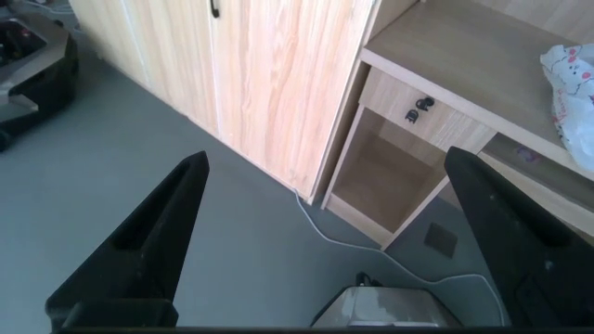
Q: What is the distance between the camera and the spot at column 498, row 85? Answer in mm. No need to be exact.
A: 622 mm
Q: What is the distance between the camera and the spot at column 289, row 256? Answer in mm. No need to be exact.
A: 1049 mm
Q: What is the distance between the camera and the spot at column 572, row 14? Answer in mm. No need to be exact.
A: 736 mm
Q: What is the distance between the camera and the spot at column 220, row 172? Answer in mm. No need to be exact.
A: 1214 mm
